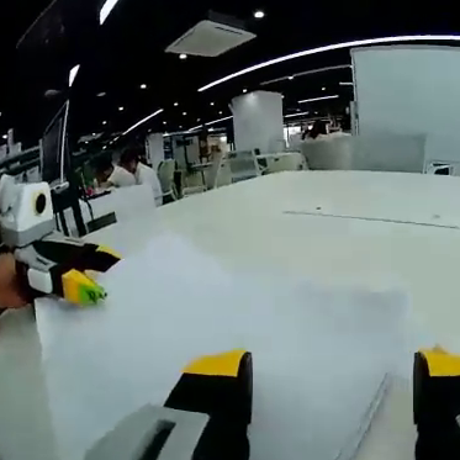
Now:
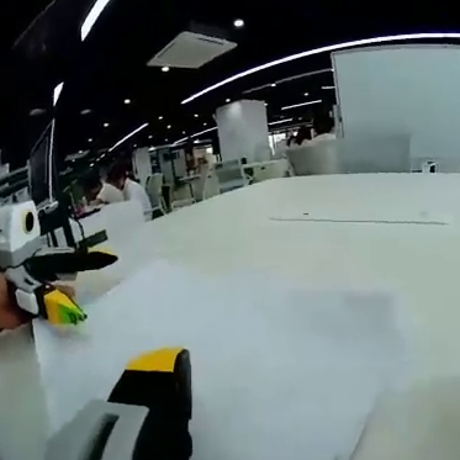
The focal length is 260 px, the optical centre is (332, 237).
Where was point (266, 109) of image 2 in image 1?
[283, 101]
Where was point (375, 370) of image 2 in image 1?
[380, 364]
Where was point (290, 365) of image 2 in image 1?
[298, 355]
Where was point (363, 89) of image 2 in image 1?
[381, 87]
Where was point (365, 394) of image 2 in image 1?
[369, 386]
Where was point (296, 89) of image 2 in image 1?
[313, 83]
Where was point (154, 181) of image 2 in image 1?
[167, 167]
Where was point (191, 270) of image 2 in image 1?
[203, 257]
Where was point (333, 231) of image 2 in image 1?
[345, 227]
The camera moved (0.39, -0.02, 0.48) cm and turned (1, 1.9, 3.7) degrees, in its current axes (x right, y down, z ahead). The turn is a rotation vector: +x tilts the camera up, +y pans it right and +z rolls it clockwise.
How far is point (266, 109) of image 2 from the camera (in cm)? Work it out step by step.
In image 1: (283, 101)
Lens distortion: too large to triangulate
Estimated depth ~ 521.1 cm
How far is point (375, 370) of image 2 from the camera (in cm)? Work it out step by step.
In image 1: (380, 364)
Lens distortion: too large to triangulate
Estimated depth ~ 12.9 cm
